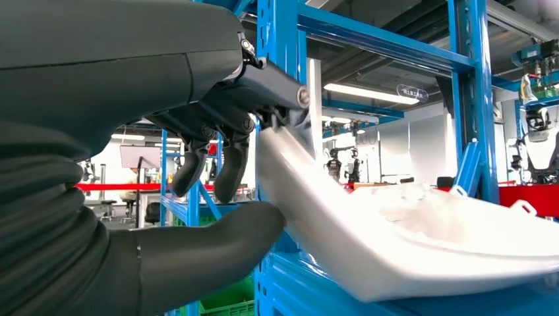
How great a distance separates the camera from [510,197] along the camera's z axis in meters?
0.430
